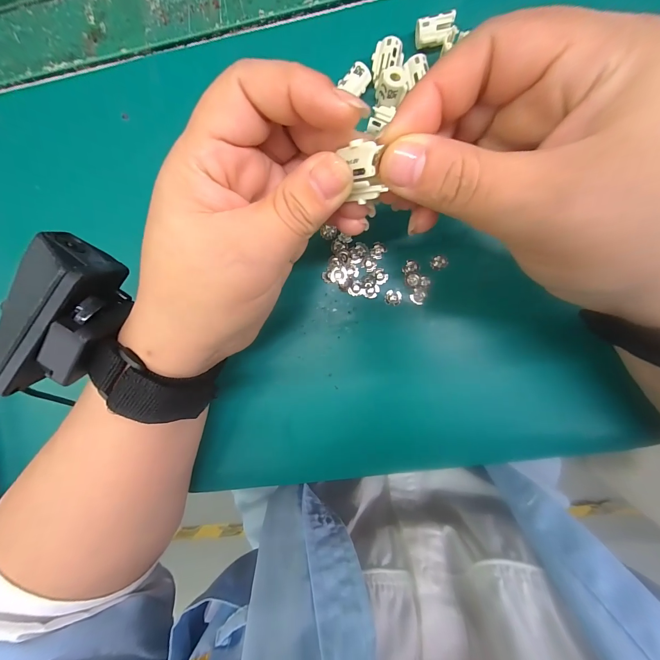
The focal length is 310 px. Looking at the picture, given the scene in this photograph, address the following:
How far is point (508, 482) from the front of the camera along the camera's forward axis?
224mm

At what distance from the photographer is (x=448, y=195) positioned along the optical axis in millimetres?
101

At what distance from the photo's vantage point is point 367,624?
153 mm

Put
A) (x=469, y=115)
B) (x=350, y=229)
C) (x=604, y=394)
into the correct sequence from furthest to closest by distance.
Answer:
1. (x=604, y=394)
2. (x=350, y=229)
3. (x=469, y=115)

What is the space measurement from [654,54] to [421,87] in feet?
0.187

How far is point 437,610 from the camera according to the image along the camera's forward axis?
0.544 ft

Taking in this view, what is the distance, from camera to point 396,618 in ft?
0.526

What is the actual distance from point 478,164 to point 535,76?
0.026 meters

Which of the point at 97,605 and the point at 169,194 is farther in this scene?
the point at 97,605

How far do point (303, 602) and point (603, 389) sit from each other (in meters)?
0.217

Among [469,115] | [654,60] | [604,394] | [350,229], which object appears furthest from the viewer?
[604,394]

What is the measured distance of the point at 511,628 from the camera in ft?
0.482

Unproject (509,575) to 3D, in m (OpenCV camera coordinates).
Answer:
(0.097, 0.133, 0.167)

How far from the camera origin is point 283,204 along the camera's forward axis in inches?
4.46

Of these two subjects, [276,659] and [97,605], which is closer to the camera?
[276,659]

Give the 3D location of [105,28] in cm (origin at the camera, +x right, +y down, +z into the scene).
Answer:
(-15.4, -20.6, 21.1)

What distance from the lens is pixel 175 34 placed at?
206mm

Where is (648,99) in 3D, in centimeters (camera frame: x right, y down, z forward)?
(8.2, -6.0, 8.0)

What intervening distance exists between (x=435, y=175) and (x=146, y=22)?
9.77 inches

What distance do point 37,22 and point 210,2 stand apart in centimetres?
12.6

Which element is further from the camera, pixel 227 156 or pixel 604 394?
pixel 604 394

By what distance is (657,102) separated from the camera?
7.9cm

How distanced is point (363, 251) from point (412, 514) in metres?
0.205
